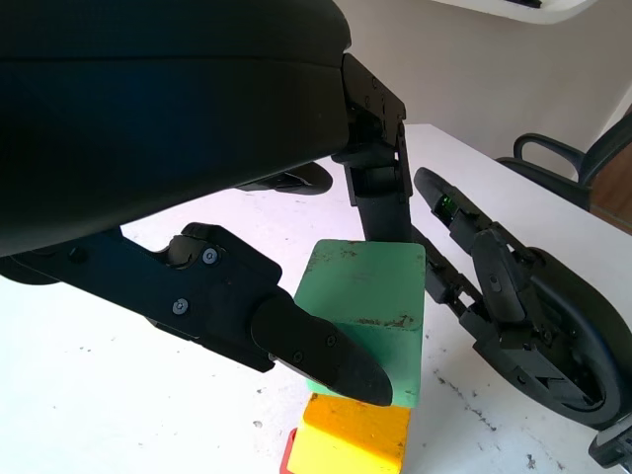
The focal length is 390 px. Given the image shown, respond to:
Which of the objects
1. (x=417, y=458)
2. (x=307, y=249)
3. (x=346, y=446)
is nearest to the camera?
(x=346, y=446)

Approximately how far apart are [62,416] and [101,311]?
91 mm

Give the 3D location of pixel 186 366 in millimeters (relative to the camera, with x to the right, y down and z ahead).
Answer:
(-99, 102, 296)

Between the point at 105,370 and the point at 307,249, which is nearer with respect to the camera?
the point at 105,370

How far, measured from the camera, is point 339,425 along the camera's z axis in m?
0.17

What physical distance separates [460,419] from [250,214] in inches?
12.14

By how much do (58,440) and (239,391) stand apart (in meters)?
0.12

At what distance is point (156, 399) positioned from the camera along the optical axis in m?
0.27

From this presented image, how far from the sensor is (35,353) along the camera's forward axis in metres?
0.29

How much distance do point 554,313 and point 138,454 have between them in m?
0.26

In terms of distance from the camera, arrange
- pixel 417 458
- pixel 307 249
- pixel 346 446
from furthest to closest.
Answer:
1. pixel 307 249
2. pixel 417 458
3. pixel 346 446

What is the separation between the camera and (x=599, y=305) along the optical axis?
0.657 ft

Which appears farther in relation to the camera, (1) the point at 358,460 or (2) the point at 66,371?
(2) the point at 66,371

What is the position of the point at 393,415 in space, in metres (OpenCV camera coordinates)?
(0.037, 0.085, 0.181)

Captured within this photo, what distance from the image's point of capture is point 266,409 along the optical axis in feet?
0.91

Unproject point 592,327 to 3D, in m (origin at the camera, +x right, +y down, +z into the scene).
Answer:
(0.138, 0.047, 0.191)

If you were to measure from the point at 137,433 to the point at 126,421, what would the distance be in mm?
12

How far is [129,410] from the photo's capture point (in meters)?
0.26

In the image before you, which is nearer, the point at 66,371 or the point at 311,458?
the point at 311,458

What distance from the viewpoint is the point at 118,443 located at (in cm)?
24.5

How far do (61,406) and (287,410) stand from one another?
153mm

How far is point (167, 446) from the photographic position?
248 millimetres

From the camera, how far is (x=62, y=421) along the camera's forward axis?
0.25 meters
